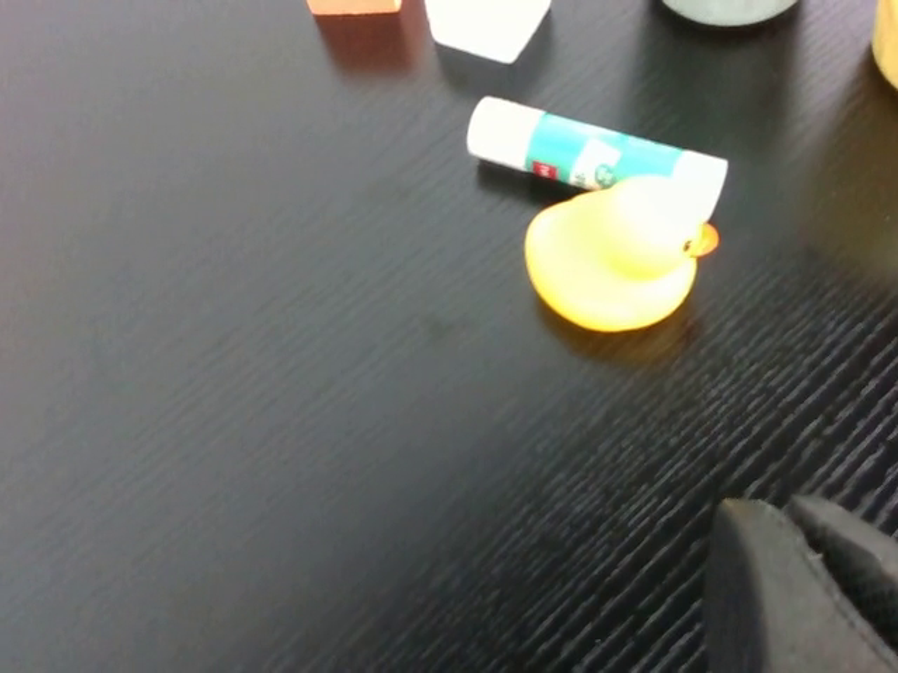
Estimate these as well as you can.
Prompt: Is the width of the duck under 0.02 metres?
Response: No

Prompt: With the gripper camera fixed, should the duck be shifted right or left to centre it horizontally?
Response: Left

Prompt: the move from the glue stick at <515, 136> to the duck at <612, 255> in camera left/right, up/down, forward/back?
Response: 0.023 metres to the right, 0.042 metres down, 0.039 metres back

